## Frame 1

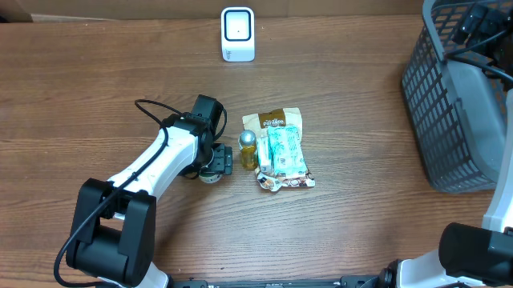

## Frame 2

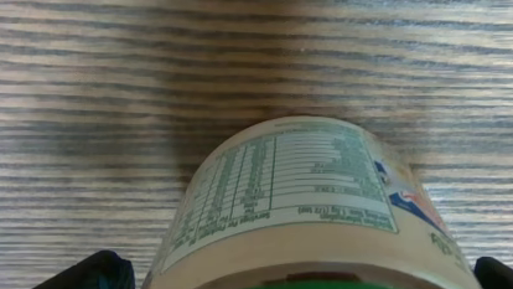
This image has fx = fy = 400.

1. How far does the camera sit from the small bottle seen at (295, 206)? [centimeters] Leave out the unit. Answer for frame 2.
6.9
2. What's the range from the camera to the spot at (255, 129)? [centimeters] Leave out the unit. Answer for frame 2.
10.4
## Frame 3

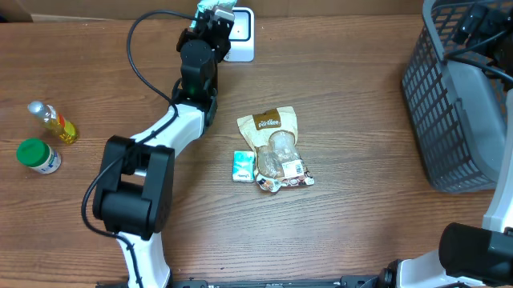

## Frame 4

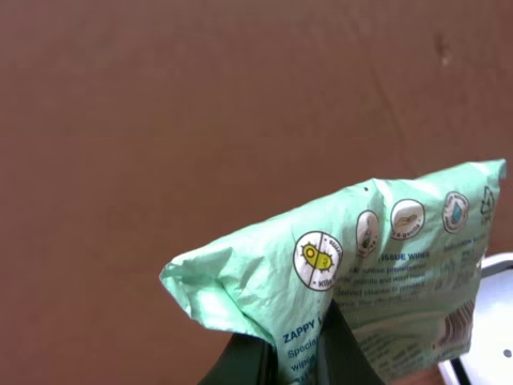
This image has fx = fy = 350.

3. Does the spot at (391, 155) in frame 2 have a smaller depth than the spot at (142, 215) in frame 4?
yes
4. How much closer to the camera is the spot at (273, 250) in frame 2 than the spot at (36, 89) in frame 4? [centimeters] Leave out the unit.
21.6
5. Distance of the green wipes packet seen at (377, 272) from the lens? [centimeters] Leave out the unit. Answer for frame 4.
9.0
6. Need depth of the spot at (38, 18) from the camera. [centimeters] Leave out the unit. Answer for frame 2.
10.1
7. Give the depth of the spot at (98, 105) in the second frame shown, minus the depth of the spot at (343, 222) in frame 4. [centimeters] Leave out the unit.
2.9
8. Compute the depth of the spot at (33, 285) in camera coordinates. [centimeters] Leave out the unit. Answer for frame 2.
13.8
